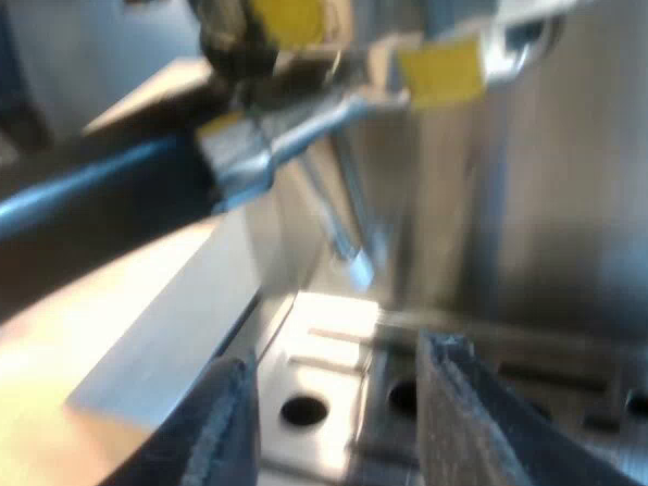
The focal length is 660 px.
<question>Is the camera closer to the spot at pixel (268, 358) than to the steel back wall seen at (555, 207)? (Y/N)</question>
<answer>N.</answer>
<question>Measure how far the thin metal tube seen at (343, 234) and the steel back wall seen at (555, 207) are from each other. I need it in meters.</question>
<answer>~0.077 metres</answer>
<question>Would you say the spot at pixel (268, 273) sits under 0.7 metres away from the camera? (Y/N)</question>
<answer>Y.</answer>
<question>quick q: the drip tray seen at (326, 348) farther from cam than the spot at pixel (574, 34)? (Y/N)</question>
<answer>Y.</answer>
